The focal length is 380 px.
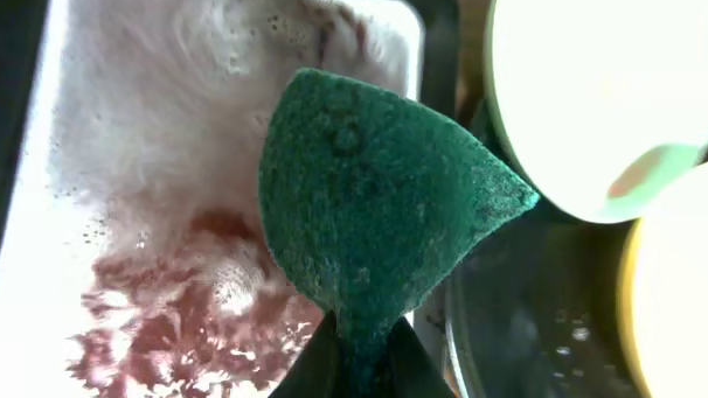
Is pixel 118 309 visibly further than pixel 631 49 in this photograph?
No

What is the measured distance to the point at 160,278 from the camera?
0.546 ft

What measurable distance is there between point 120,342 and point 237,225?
67mm

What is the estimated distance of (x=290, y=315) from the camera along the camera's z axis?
0.586 feet

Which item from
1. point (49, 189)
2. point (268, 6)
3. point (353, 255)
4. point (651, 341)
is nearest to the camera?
point (353, 255)

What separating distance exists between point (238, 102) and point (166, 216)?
6.3 centimetres

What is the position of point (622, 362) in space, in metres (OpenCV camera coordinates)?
(0.168, 0.103, 0.231)

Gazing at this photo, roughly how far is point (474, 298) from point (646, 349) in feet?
0.37

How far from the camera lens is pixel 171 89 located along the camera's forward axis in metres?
0.18

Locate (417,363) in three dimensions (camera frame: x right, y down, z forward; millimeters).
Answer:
(11, 29, 66)

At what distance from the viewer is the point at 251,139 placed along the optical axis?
184mm

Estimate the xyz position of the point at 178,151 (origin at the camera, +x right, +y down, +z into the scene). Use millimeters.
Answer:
(-80, -22, 174)

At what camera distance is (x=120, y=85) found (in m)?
0.17

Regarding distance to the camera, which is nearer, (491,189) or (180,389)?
(491,189)

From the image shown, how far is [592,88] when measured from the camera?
0.23m

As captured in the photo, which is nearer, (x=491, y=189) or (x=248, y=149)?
(x=491, y=189)

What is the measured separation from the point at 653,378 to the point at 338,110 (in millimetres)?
260

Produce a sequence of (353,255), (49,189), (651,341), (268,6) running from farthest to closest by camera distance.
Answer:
1. (651,341)
2. (268,6)
3. (49,189)
4. (353,255)

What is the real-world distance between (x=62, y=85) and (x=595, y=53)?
286 millimetres

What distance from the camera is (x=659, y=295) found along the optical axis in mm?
229

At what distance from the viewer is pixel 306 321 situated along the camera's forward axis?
0.591 feet

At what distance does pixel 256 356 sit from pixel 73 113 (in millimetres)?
133

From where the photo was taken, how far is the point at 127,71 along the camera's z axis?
172 millimetres
